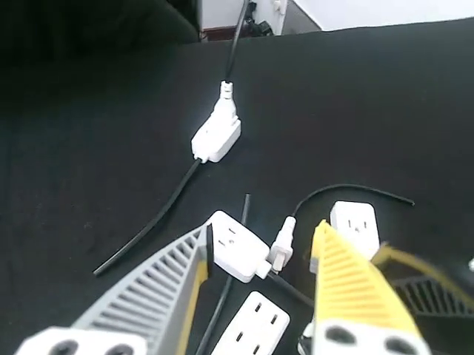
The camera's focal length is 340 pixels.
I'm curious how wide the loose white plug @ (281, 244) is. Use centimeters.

About 1.3 cm across.

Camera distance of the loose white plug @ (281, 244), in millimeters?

I'd estimate 241 mm.

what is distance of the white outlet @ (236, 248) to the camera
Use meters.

That's 0.235 m.

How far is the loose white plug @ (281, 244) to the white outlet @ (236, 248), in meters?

Straight line: 0.033 m.

